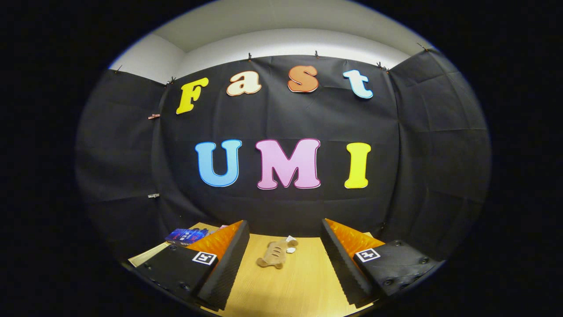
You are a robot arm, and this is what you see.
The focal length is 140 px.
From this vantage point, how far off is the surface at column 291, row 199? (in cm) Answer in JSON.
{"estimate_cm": 79.7}
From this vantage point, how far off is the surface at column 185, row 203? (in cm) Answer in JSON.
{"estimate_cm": 89.3}
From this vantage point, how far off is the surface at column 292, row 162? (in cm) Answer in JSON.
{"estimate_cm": 78.2}
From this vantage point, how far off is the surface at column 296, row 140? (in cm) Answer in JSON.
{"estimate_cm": 77.3}
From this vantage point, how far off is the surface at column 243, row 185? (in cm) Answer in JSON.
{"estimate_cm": 81.1}
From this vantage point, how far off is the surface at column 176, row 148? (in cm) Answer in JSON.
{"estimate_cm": 84.4}
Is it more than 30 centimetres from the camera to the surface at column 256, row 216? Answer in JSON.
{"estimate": true}
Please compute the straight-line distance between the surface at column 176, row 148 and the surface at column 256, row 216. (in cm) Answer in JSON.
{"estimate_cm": 80.6}
